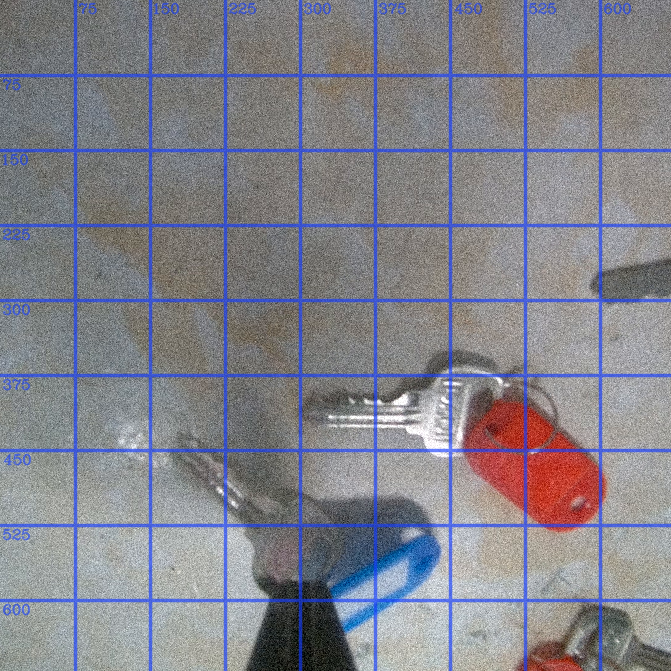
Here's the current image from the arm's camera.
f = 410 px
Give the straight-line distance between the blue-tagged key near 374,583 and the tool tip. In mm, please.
Around 29 millimeters to the blue-tagged key near 374,583.
